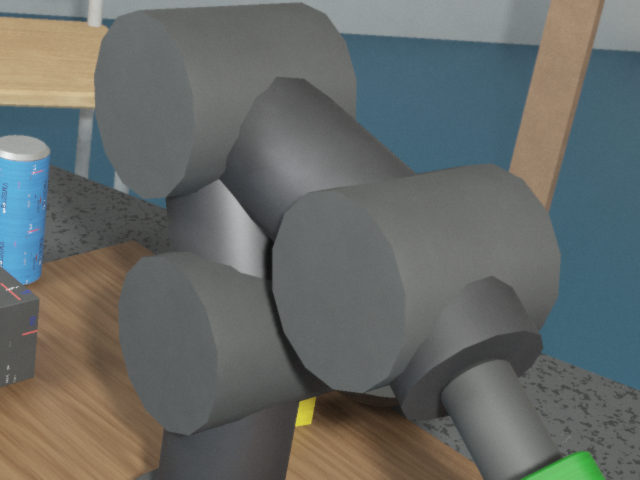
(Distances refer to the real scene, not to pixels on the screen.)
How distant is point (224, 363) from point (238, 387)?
0.066 feet

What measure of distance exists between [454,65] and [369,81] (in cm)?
45.4

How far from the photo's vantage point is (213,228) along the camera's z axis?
2.356 feet

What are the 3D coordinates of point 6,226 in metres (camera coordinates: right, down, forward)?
(-0.283, -0.012, 1.111)

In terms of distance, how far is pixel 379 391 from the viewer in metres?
1.075

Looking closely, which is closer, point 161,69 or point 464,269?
point 464,269

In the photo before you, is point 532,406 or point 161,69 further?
point 161,69

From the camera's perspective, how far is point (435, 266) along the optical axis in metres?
0.621

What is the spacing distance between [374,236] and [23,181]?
0.561 metres

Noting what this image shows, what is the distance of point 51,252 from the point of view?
121.7 cm

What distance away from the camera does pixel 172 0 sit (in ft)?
13.603

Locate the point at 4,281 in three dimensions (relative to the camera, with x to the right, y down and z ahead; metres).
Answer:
(-0.256, 0.034, 0.997)

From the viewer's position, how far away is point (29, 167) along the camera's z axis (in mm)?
1090

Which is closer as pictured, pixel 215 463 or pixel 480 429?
pixel 480 429

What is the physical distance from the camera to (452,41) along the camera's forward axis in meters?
4.547

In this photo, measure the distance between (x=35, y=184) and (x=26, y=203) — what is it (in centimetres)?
1.9

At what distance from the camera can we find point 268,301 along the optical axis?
0.717 metres
